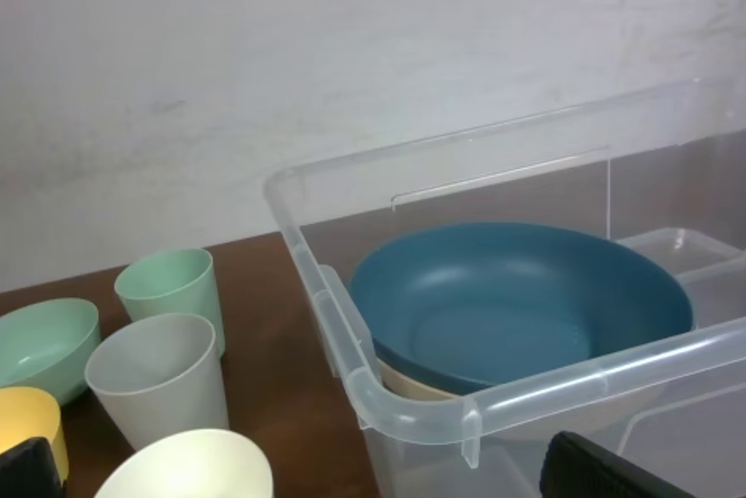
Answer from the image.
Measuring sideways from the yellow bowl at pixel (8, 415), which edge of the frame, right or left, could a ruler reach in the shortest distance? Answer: left
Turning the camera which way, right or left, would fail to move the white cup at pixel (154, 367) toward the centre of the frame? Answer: right
